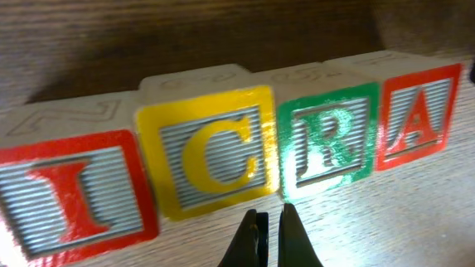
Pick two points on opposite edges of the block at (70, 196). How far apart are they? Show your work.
True span ~ 4.0 cm
Endpoints: (54, 101), (81, 259)
Span in pixels = sqrt((81 - 54)**2 + (259 - 101)**2) = 160 px
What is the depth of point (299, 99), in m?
0.064
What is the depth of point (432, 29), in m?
0.110
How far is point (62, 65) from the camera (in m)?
0.071
